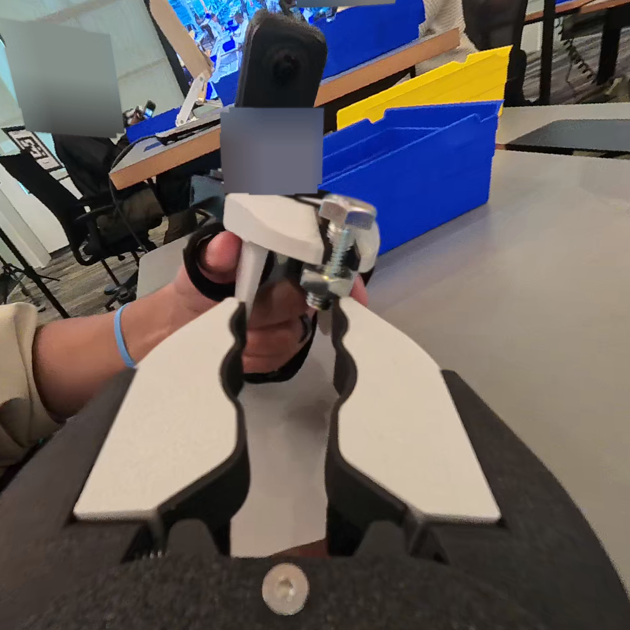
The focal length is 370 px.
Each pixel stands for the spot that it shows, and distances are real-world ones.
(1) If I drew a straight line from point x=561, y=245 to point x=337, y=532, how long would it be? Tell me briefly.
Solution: Estimated: 31.0 cm.
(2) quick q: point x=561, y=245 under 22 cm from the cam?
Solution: No.
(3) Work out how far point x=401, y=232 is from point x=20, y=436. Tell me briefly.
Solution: Just about 44.1 cm.
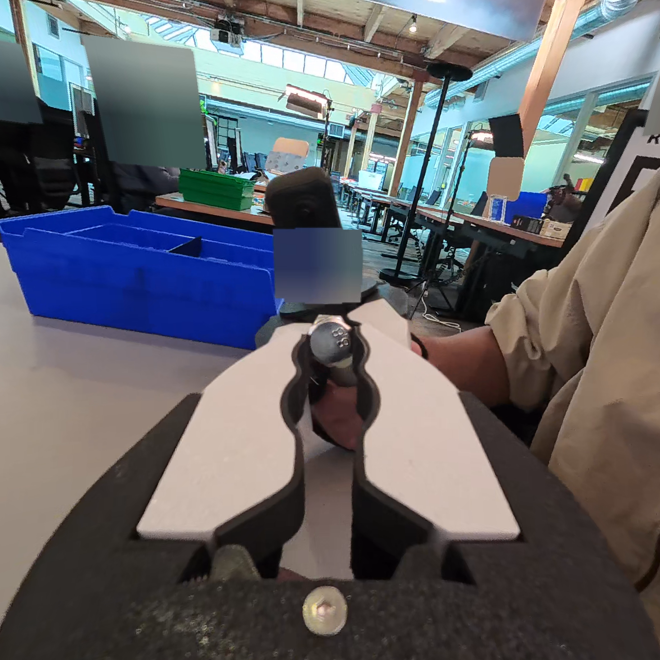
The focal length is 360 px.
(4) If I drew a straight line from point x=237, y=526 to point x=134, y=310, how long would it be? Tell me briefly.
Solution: Estimated: 41.0 cm.
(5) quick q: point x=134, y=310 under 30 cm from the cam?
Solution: No.
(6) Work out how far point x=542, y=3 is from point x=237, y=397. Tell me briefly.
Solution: Just about 496.1 cm.
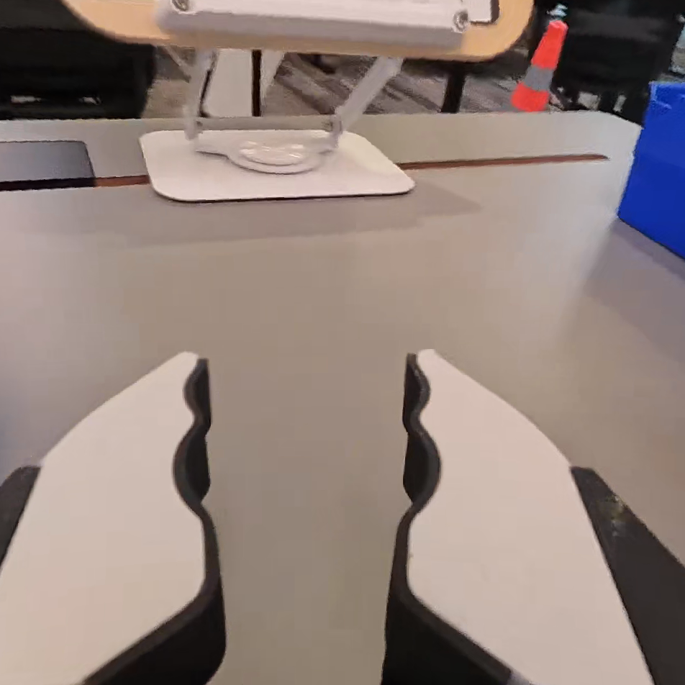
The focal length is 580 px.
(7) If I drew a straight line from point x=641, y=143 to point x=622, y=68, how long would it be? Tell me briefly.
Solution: Estimated: 270.4 cm.
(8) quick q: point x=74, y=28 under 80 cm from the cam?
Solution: No.
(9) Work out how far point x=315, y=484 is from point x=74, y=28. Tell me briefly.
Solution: Just about 169.2 cm.
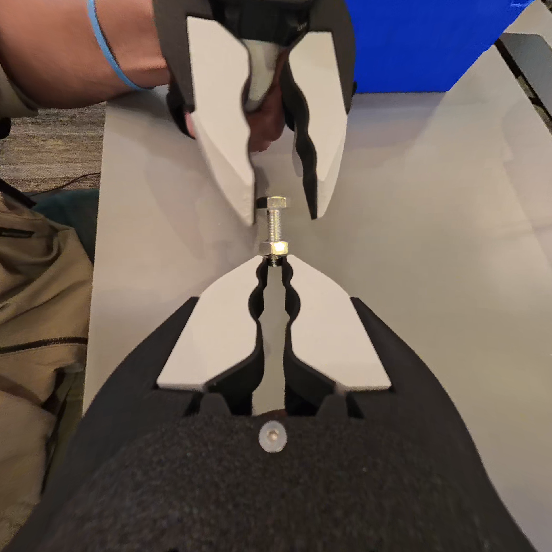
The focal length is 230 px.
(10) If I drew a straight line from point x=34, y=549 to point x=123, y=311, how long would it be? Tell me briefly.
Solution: Estimated: 17.8 cm.
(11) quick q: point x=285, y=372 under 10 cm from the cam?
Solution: Yes.
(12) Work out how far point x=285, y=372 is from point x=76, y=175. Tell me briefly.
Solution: Just about 138.3 cm.
